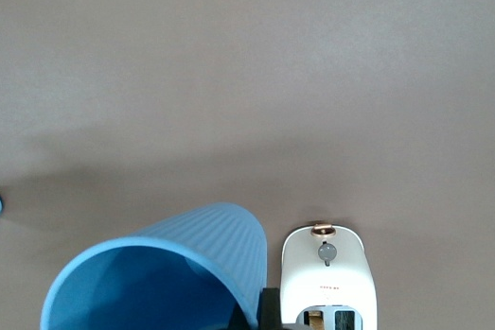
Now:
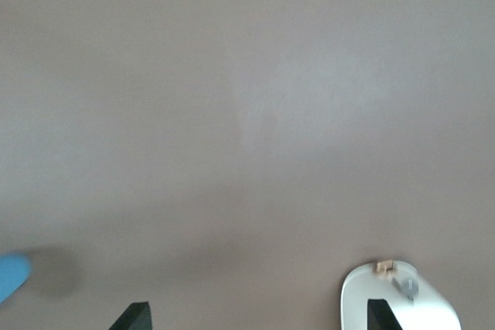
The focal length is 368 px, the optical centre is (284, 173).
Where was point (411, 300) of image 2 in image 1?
[327, 265]
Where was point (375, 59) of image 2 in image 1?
[330, 13]
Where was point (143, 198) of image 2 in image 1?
[100, 144]
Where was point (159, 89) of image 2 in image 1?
[112, 38]
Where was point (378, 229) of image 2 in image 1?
[324, 191]
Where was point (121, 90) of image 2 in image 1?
[77, 37]
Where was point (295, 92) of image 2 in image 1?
[246, 46]
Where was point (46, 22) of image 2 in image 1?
out of view
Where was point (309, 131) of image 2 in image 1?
[258, 88]
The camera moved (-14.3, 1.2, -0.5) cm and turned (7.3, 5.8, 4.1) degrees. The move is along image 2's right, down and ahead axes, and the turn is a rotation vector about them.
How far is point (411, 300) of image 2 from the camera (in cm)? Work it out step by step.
In image 1: (327, 265)
Lens distortion: small
Without the rotation = (327, 265) rotated by (-7.3, -5.8, -4.1) degrees = (299, 314)
Disparity in x = 299 - 411 = -112 px
Pixels from centre = 299 - 284 = 15 px
Depth = (focal length * move right - pixels from centre * move ahead) / disparity = (368 * (-14.3) - 15 * (-0.5)) / (-112) = (-5262.4 - (-7.5)) / (-112) = -5254.9 / (-112) = 46.9 cm
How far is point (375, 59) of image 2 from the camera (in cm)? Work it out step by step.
In image 1: (330, 13)
Lens distortion: small
Without the rotation = (330, 13) rotated by (-7.3, -5.8, -4.1) degrees = (282, 65)
Disparity in x = 282 - 375 = -93 px
Pixels from centre = 282 - 284 = -2 px
Depth = (focal length * move right - pixels from centre * move ahead) / disparity = (368 * (-14.3) - (-2) * (-0.5)) / (-93) = (-5262.4 - 1) / (-93) = -5263.4 / (-93) = 56.6 cm
